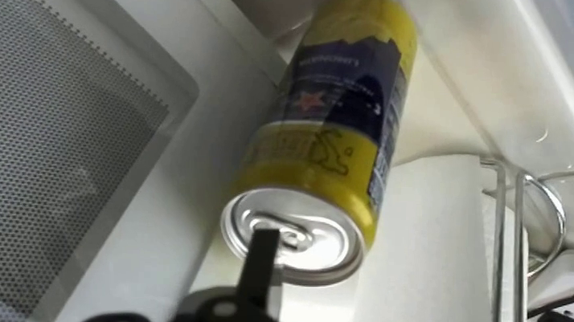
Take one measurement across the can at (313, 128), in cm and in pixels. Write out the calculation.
Actual span ≈ 5.0 cm
Edge pixels: (269, 110), (390, 160)
Apparent span = √((390 - 269)² + (160 - 110)²) = 131 px
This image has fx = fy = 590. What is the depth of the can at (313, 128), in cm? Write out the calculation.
Depth = focal length × actual span / apparent span = 590 × 5.0 / 131 = 22.5 cm
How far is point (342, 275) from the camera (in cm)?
21.9
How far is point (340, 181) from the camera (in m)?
0.197
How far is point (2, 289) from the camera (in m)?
0.181
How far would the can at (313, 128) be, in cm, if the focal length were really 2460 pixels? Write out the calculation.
Depth = focal length × actual span / apparent span = 2460 × 5.0 / 131 = 93.9 cm
